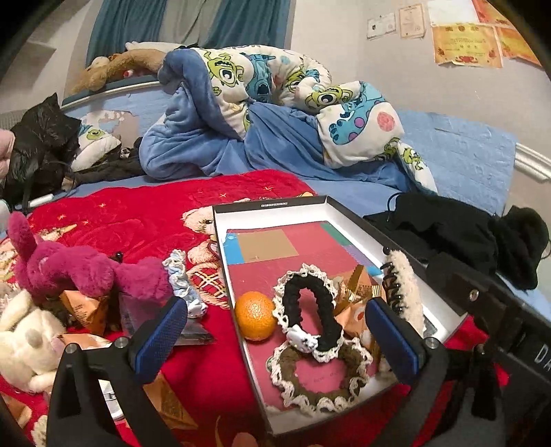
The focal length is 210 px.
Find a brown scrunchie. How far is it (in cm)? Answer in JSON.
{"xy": [320, 378], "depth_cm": 12.9}
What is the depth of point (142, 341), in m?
0.06
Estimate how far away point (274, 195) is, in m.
0.50
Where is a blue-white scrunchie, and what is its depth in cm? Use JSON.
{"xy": [184, 282], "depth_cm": 15.7}
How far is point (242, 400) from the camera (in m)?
0.12
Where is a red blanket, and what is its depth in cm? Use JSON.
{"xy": [137, 213], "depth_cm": 37.7}
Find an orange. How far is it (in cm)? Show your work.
Pixel: (255, 316)
Opposite edges: (235, 319), (272, 313)
Apparent size = √((272 − 235)² + (319 − 313)²) = 37 px
Actual size ≈ 2.7 cm
Depth = focal length × actual size ÷ apparent size = 210 × 2.7 ÷ 37 = 15.3 cm
